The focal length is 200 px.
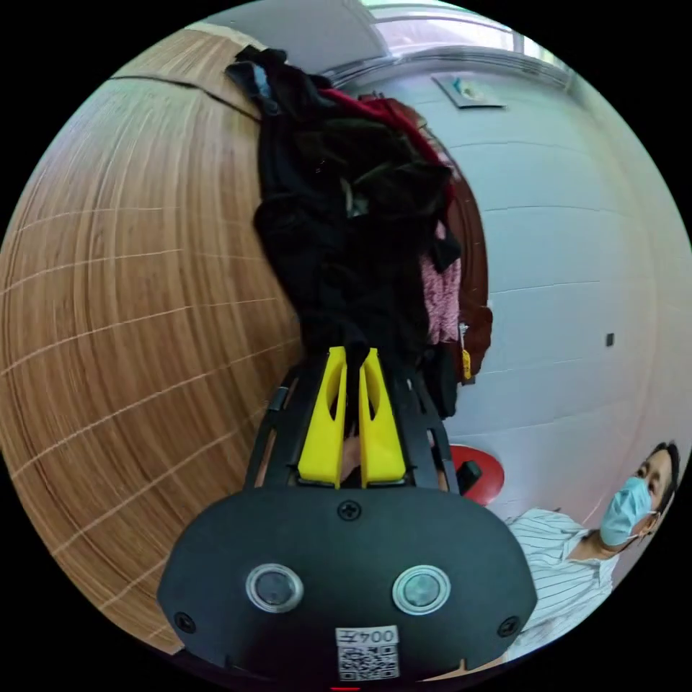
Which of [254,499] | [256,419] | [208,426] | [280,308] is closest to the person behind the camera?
[254,499]

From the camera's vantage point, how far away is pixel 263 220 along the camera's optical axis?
28.9 cm

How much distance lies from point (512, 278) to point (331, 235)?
1.644m

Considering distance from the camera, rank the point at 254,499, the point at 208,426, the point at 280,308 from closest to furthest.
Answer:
the point at 254,499
the point at 208,426
the point at 280,308

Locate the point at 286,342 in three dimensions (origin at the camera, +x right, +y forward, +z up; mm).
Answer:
(-108, 336, 20)

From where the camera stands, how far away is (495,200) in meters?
1.202

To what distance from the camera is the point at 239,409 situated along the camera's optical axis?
233 millimetres

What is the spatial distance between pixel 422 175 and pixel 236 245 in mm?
503

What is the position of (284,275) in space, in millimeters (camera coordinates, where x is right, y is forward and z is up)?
(-118, 339, 140)

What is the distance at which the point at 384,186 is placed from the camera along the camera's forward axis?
42.3cm

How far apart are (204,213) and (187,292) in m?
0.126

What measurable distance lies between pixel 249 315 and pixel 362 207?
440 millimetres

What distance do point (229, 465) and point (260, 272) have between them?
286 mm

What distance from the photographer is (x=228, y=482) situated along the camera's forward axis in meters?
0.188

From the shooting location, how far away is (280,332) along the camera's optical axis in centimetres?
32.6

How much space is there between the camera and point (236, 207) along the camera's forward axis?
25.2cm

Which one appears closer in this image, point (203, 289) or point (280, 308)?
point (203, 289)

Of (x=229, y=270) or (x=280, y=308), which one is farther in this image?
(x=280, y=308)

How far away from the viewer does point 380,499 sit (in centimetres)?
4.8

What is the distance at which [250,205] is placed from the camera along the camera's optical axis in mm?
279

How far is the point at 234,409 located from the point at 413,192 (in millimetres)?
630

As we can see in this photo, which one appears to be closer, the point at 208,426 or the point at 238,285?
the point at 208,426

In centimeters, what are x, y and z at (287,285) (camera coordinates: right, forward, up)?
(-11.3, 35.0, 12.3)
